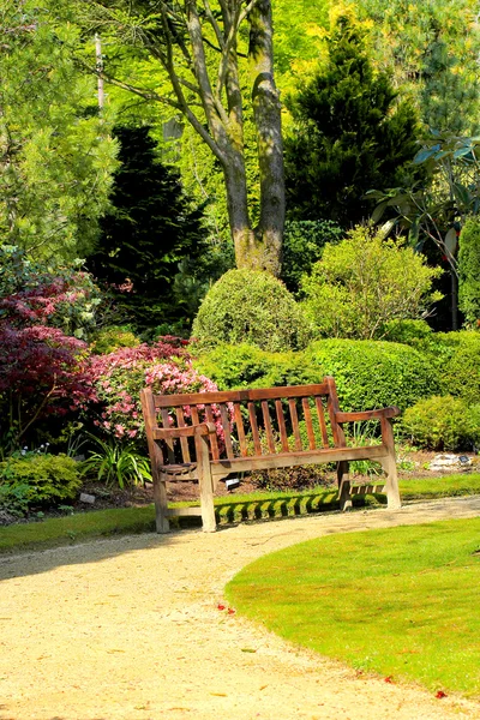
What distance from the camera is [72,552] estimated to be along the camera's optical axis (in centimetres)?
890

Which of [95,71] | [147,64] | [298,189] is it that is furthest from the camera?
[147,64]

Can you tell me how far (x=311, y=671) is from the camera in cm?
514

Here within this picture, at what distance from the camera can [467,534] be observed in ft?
26.9

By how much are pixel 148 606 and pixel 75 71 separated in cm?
1031

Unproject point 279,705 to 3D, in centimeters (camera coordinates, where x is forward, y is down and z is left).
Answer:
(461, 140, -16)

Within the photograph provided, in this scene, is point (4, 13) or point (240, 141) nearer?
point (4, 13)

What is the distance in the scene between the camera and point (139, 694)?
189 inches

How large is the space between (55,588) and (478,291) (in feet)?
41.4

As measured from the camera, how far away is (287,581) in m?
7.01

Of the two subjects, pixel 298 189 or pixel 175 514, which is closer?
pixel 175 514

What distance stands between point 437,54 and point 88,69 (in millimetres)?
10428

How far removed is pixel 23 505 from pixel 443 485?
413cm

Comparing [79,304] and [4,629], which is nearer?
[4,629]

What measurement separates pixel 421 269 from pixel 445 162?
20.5 feet

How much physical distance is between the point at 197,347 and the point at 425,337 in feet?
12.1

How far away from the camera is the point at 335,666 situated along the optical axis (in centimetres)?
518

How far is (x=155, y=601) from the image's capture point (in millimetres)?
6828

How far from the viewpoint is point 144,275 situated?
19375mm

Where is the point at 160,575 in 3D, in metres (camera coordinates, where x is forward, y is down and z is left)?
(7.68, 1.46, 0.54)

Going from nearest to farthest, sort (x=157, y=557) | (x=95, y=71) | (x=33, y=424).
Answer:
(x=157, y=557) < (x=33, y=424) < (x=95, y=71)

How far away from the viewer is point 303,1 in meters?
34.7

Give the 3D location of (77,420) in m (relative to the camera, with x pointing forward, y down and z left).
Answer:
(12.44, 0.67, 1.79)
